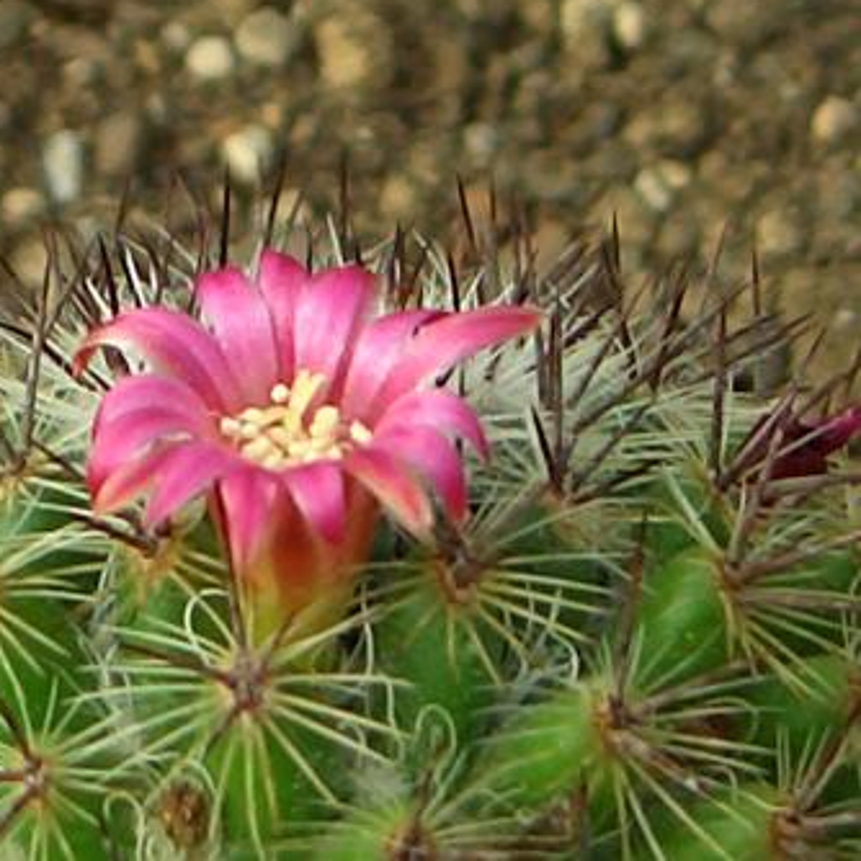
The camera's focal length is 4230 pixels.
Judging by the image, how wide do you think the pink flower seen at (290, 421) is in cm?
2.0 cm
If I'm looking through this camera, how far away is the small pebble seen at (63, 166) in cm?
33.9 cm
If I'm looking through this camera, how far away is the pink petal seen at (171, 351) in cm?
18.5 cm
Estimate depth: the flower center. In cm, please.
18.3 cm
